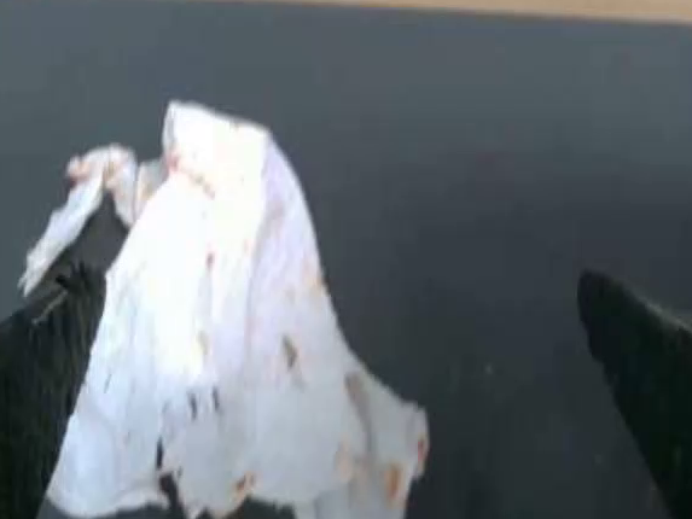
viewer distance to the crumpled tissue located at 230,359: 0.13 metres
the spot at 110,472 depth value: 0.12 metres
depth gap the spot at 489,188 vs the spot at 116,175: 0.04 metres
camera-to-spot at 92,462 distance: 0.12 metres
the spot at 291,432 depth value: 0.13 metres
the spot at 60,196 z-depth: 0.17 metres
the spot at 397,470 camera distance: 0.13 metres
